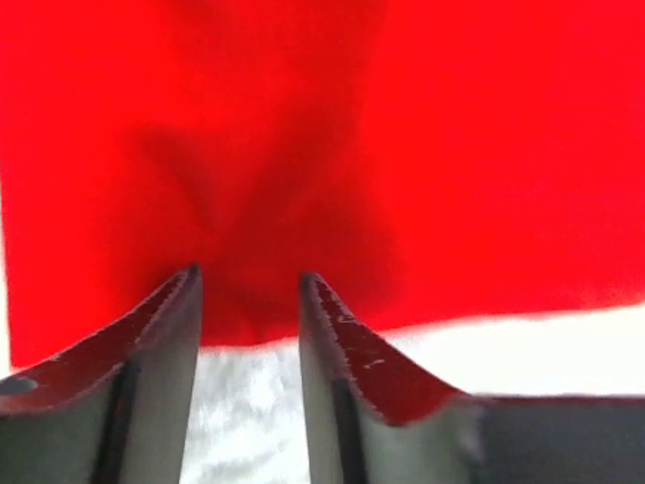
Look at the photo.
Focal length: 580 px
Let me know the depth of pixel (x=638, y=357). Answer in m.
=> 0.274 meters
Would pixel (x=12, y=167) be more than 0.22 meters from the camera in this shot? Write 1 for yes and 0 for no.
=> 0
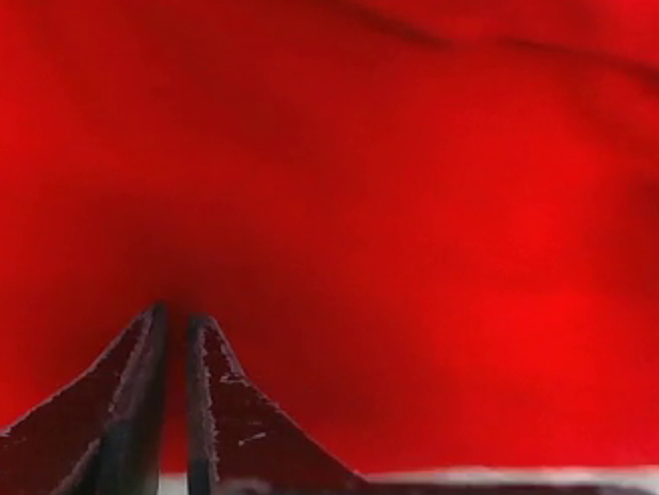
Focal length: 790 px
Let me know the depth of pixel (x=141, y=395). Answer in m.
=> 0.101 meters
Would pixel (x=605, y=475) be more than 0.1 meters from the camera in this shot? Write 1 for yes and 0 for no.
=> 1
